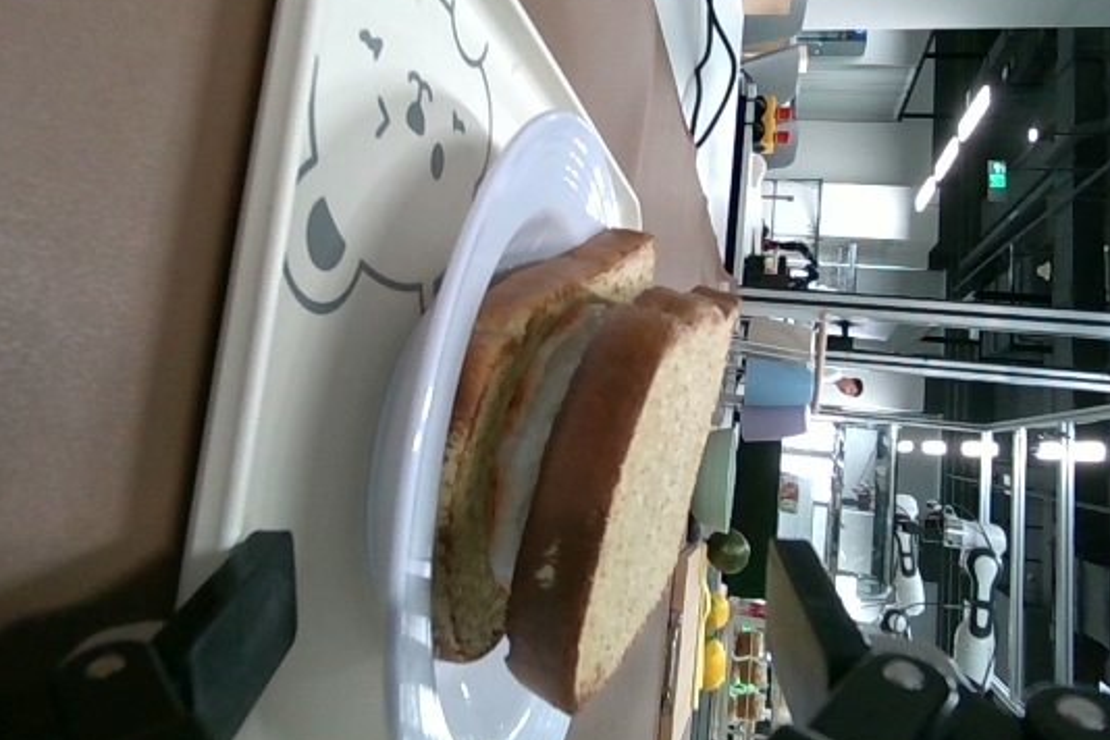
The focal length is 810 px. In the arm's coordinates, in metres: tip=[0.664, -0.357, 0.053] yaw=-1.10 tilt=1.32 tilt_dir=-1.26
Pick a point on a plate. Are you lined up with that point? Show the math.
Plate: at (435, 454)
Where the gripper would land if lowered vertically: (434, 567)
Offset right in the image: about 0.000 m
Offset up in the image: about 0.026 m
Image right, in the arm's axes = (cos(yaw), sin(yaw)) = (cos(-1.10), sin(-1.10)) = (0.454, -0.891)
Image up, in the arm's axes = (-sin(yaw), cos(yaw)) = (0.891, 0.454)
Move = offset right * image right + offset up * image up = 0.000 * (0.454, -0.891) + 0.026 * (0.891, 0.454) = (0.023, 0.012) m
New position = tip + move = (0.664, -0.357) + (0.023, 0.012) = (0.687, -0.345) m
Length of the move = sqrt(0.023^2 + 0.012^2) = 0.026 m
Lined up (within 0.02 m)? 0.026 >= 0.02, so no
